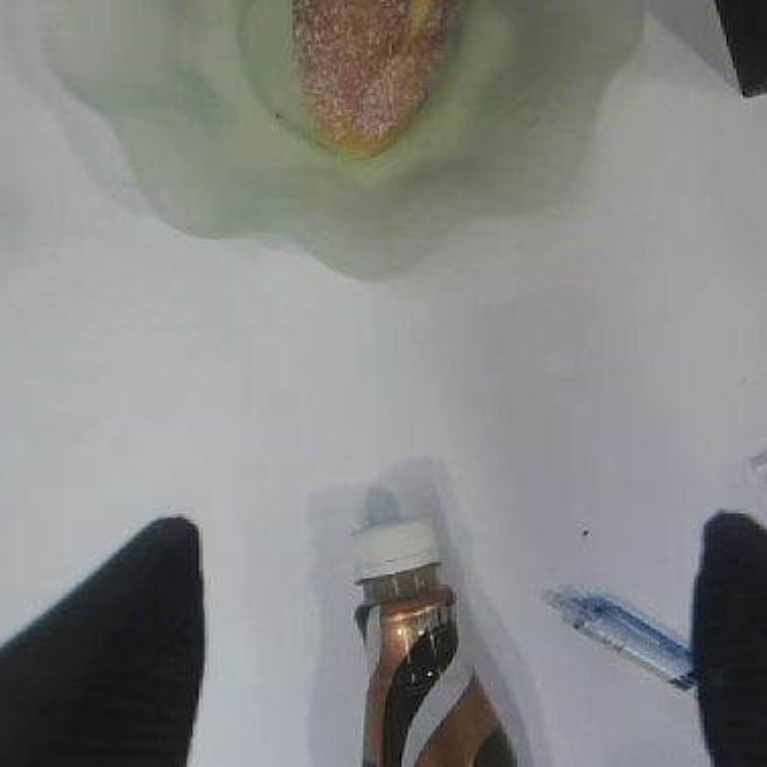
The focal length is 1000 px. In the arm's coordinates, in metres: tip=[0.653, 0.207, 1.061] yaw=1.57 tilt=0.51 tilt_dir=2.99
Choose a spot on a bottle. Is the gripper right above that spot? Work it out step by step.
Bottle: at (431, 725)
Spot straight below the gripper: (382, 497)
Offset right in the picture ≈ 0.017 m
Offset up in the picture ≈ -0.075 m
Picture right, in the arm's axes = (cos(yaw), sin(yaw)) = (cos(1.57), sin(1.57)) = (0.001, 1.000)
Picture up, in the arm's axes = (-sin(yaw), cos(yaw)) = (-1.000, 0.001)
Move = offset right * picture right + offset up * picture up = 0.017 * (0.001, 1.000) + (-0.075) * (-1.000, 0.001) = (0.075, 0.017) m
New position = tip + move = (0.653, 0.207) + (0.075, 0.017) = (0.728, 0.224) m
Length of the move = sqrt(0.075^2 + 0.017^2) = 0.077 m
Lined up (within 0.02 m)? 0.077 >= 0.02, so no
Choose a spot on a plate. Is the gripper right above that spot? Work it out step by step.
Plate: at (149, 136)
Spot straight below the gripper: (382, 497)
Offset right in the picture ≈ -0.088 m
Offset up in the picture ≈ 0.132 m
Picture right, in the arm's axes = (cos(yaw), sin(yaw)) = (cos(1.57), sin(1.57)) = (0.001, 1.000)
Picture up, in the arm's axes = (-sin(yaw), cos(yaw)) = (-1.000, 0.001)
Move = offset right * picture right + offset up * picture up = -0.088 * (0.001, 1.000) + 0.132 * (-1.000, 0.001) = (-0.132, -0.088) m
New position = tip + move = (0.653, 0.207) + (-0.132, -0.088) = (0.521, 0.119) m
Length of the move = sqrt((-0.132)^2 + (-0.088)^2) = 0.159 m
Lined up (within 0.02 m)? 0.159 >= 0.02, so no
